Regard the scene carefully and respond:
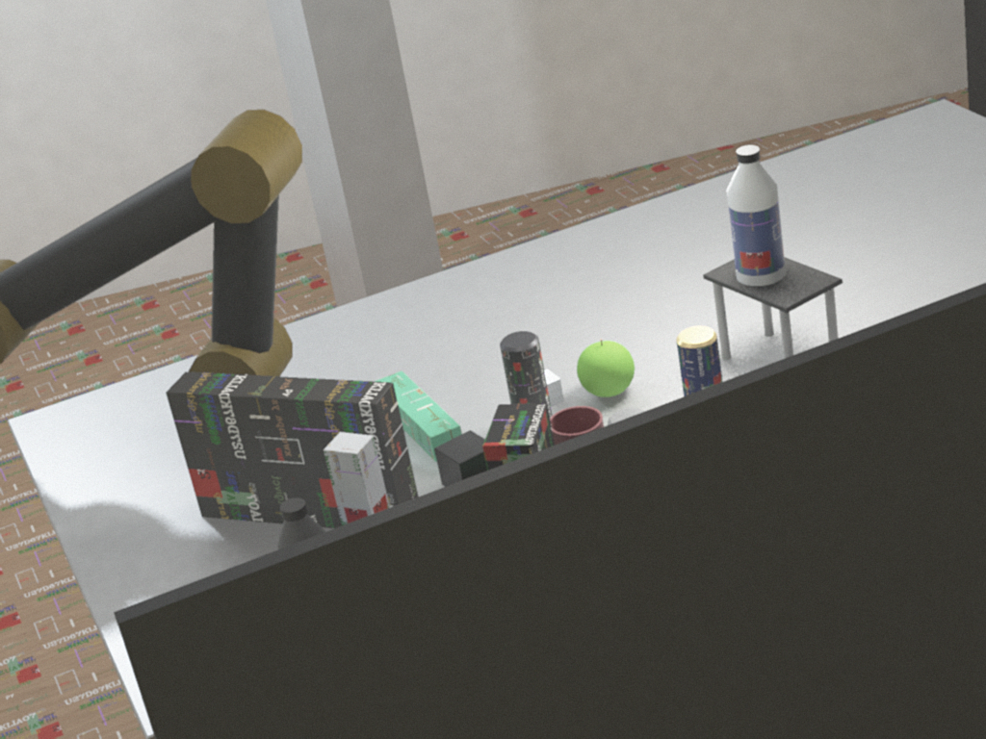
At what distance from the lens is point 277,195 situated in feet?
8.04

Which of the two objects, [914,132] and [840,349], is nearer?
[840,349]

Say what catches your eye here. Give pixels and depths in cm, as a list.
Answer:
- box (281, 441): 236.3 cm
- can (524, 369): 247.9 cm

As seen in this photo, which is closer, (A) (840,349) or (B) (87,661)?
(A) (840,349)

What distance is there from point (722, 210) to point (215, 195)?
0.96 meters

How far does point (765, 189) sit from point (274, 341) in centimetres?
70.5

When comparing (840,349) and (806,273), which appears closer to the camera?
(840,349)

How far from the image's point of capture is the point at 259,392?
235.0 cm

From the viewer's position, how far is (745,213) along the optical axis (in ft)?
8.08

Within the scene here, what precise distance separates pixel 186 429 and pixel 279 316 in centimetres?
230.4

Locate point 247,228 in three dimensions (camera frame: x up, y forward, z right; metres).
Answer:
(0.184, 2.451, -0.320)

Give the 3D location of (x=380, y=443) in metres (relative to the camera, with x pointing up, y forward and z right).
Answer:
(-0.091, 2.305, -0.138)

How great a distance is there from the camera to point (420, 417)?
254.0cm

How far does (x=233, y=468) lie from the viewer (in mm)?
2418

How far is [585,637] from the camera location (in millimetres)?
1880

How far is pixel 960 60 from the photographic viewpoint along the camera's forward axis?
5.20 metres

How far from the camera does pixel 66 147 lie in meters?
4.78

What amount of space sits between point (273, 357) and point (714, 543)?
89.4 cm
